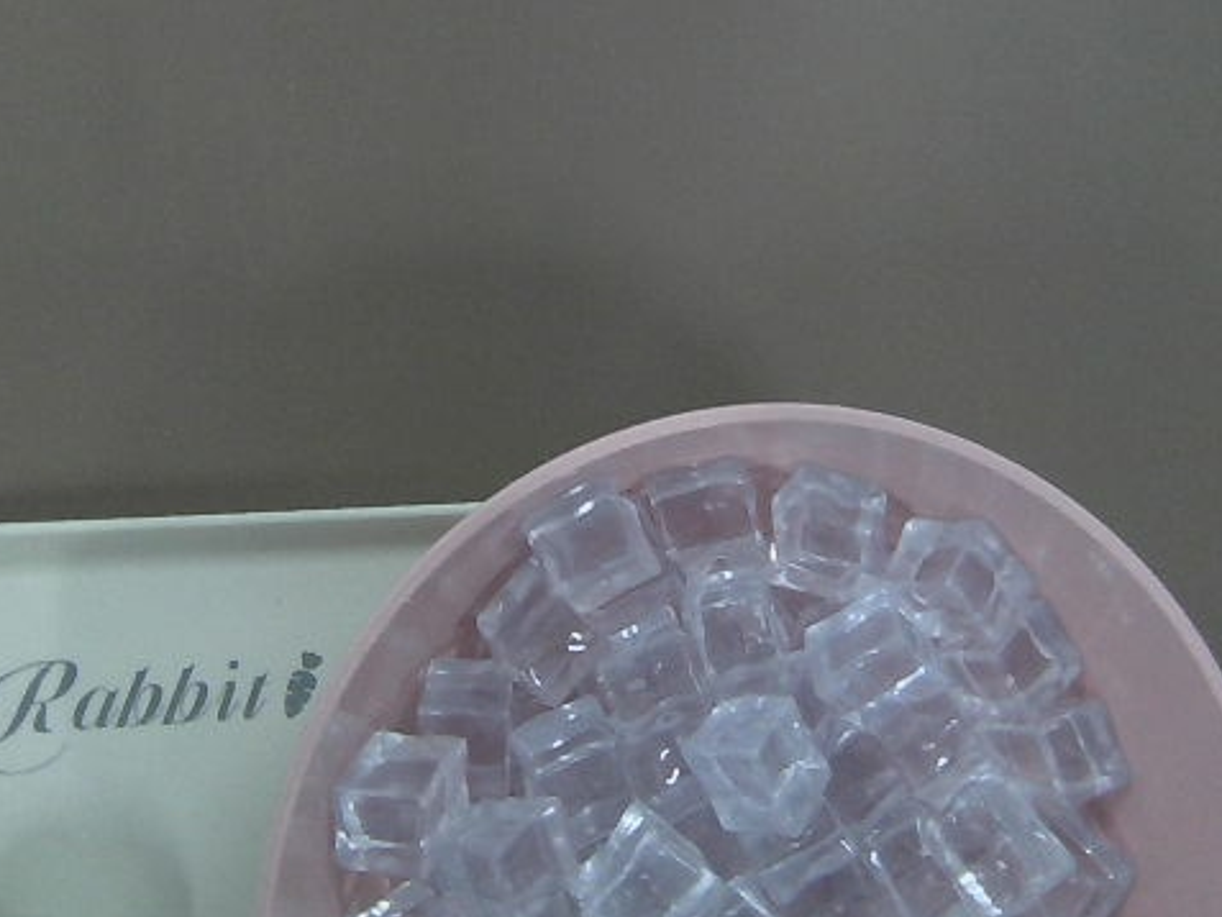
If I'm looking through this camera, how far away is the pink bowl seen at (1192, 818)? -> 253 mm.
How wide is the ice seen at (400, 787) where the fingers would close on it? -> 27 mm.
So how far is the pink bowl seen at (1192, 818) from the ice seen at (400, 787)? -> 168 mm.
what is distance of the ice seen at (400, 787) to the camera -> 248 mm.
